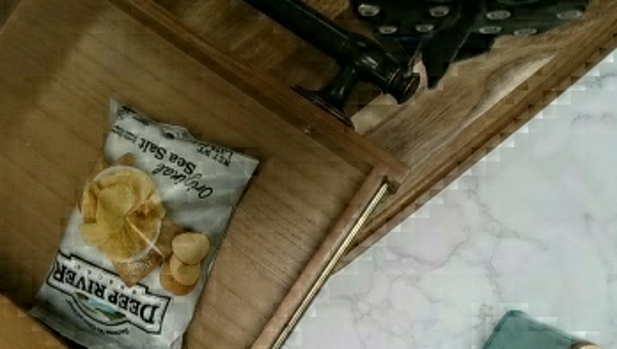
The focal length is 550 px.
Question: Estimate depth: the surface at [222, 234]. Measure in m. A rough figure will do.
Answer: It's 0.42 meters away.

Question: Is a chip bag in the frame? Return a boolean.
Answer: True

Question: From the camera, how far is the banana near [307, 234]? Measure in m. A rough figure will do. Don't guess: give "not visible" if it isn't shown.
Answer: not visible

